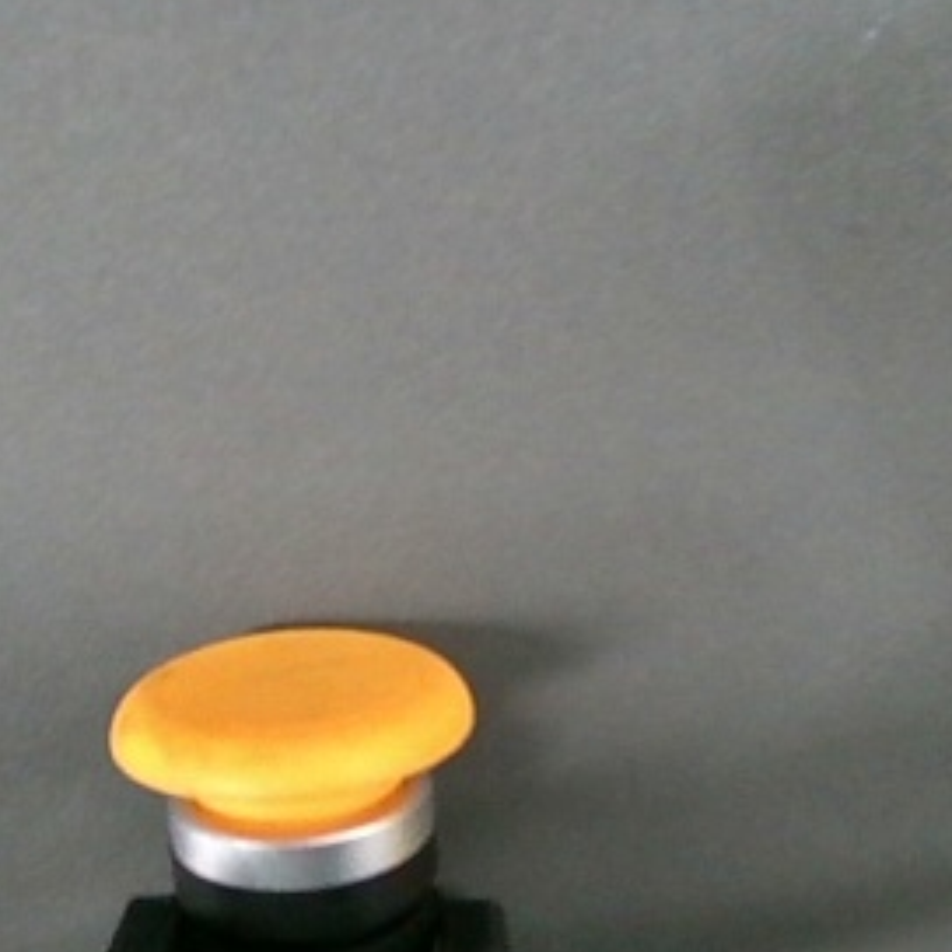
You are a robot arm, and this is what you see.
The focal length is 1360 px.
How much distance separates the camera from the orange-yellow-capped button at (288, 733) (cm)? 14.0
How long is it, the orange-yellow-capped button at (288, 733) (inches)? 1.5
